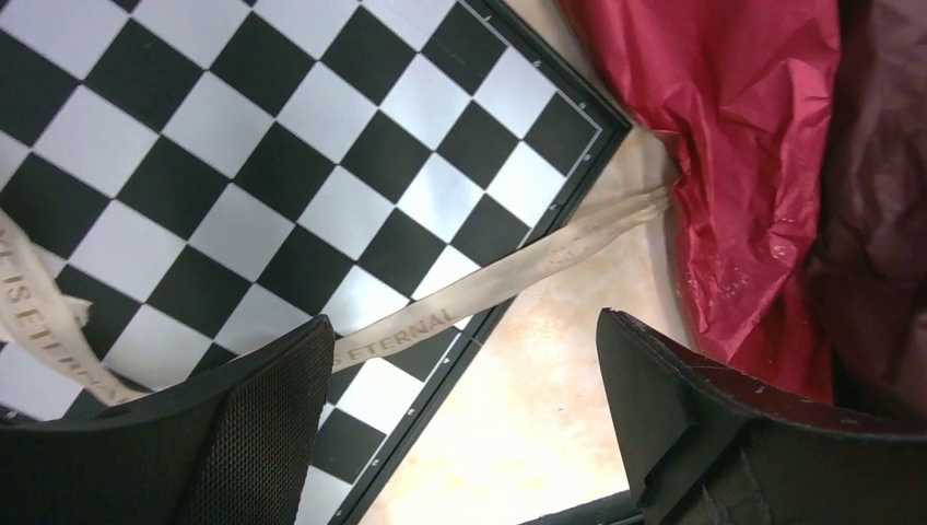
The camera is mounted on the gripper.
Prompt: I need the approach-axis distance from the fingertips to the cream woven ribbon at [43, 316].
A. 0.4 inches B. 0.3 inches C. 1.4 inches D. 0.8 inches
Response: C

